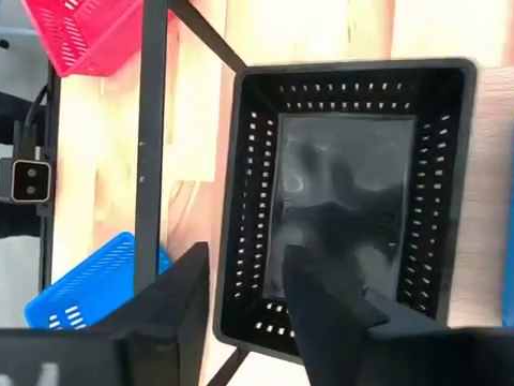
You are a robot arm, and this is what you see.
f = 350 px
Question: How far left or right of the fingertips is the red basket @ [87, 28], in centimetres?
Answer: Looks like 15cm to the left.

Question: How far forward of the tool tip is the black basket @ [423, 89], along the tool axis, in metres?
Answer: 0.10m forward.

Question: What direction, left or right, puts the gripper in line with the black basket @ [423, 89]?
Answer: Right, no doubt.

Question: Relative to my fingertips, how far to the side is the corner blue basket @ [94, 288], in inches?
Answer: It's 5in to the left.

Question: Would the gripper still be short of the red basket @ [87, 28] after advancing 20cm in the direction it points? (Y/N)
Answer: Y

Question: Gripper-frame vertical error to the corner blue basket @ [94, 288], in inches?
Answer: Move the gripper 6in down.

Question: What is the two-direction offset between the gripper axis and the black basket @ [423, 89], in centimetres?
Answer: Move 10cm to the right and 5cm up.

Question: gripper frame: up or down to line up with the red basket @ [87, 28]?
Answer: The gripper should go up.

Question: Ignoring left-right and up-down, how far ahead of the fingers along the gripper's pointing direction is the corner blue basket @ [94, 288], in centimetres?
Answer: Around 21cm to go.

